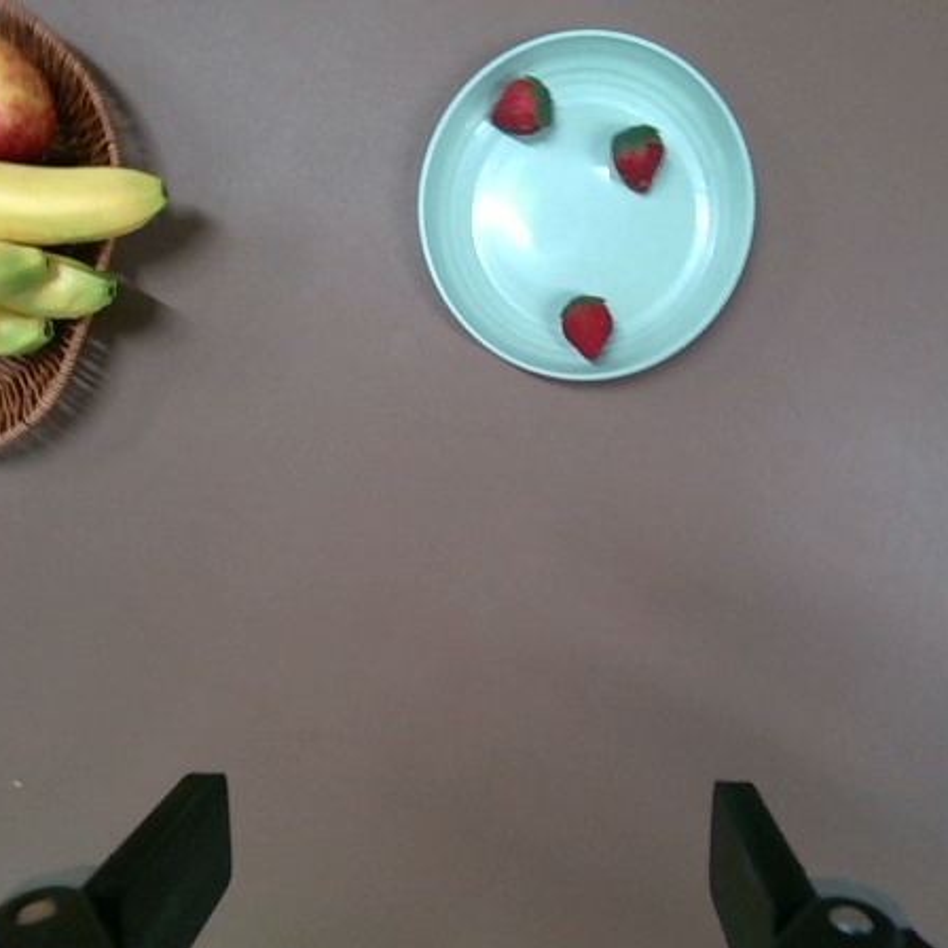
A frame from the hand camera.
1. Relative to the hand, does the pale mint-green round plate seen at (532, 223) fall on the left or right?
right
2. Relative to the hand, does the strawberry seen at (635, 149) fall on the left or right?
right
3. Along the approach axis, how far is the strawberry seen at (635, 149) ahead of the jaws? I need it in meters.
about 0.329 m
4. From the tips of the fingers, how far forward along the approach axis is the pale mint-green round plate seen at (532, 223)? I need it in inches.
about 14.2 in
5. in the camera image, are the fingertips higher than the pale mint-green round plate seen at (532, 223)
no
